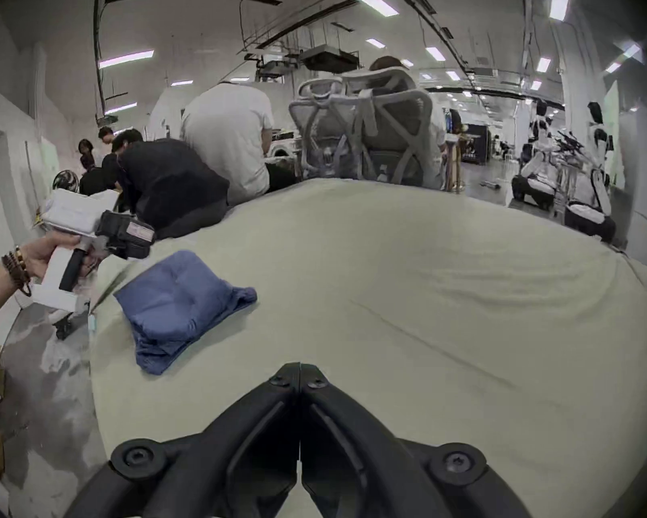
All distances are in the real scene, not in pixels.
Length of the straight line joining point (134, 161) and point (119, 136)? Tell me briefly.
Answer:
I'd say 146.1 cm.
Length of the straight line joining point (379, 444) and point (481, 189)? Tell me briefly.
Answer:
I'd say 413.4 cm.
Length of the straight line joining point (293, 63) and point (173, 433)? Tell me briefly.
Answer:
I'd say 832.5 cm.
Tell me if point (134, 161) is nearer to the camera than 40 cm. Answer yes or no.
Answer:
No.
Tell me the distance from the viewpoint to point (481, 189). Tell me briefly.
Answer:
Somewhere near 306.8 cm.
Compared with point (293, 63), is point (119, 136) closer to the camera? Answer yes or no.
Answer:
Yes.
If I'm looking through this camera, how far away is point (173, 433)? Tell me briefly.
Answer:
That's 15.0 cm.
please estimate depth for point (461, 286)
Tell me briefly.
Answer:
It's roughly 33.0 cm from the lens.
